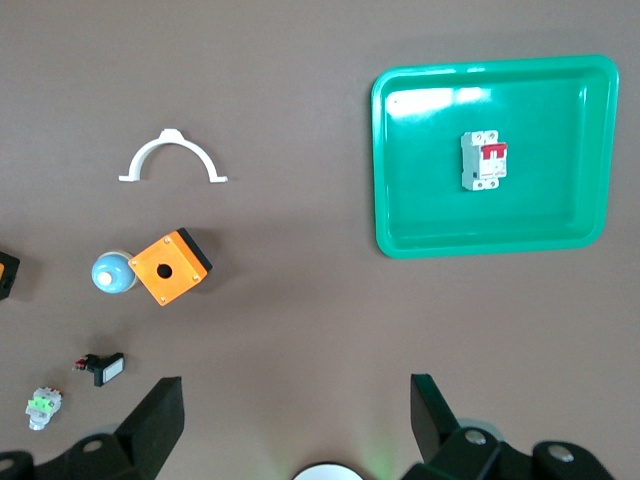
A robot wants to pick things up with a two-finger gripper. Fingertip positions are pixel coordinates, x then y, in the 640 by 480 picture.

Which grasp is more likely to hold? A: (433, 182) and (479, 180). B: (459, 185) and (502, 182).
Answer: B

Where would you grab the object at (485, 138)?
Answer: [[457, 162], [509, 159]]

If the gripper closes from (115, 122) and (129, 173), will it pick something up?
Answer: No

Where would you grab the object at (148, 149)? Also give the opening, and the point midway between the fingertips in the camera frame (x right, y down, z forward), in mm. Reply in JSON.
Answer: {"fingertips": [[171, 122], [173, 151]], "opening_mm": 40, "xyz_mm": [-214, -148, 549]}

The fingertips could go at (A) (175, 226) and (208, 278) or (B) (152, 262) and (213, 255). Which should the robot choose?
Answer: A

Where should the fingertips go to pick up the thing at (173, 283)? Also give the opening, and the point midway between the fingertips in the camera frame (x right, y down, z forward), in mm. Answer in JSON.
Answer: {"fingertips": [[153, 239], [193, 289]], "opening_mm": 90, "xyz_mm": [-215, 34, 558]}

